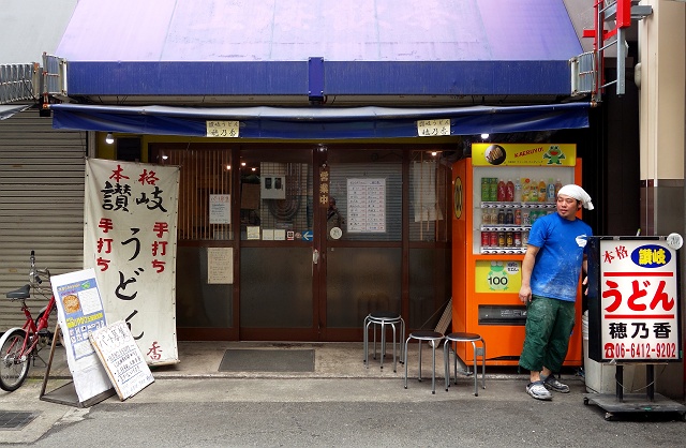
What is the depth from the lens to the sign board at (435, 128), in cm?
692.2
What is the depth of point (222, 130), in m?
6.89
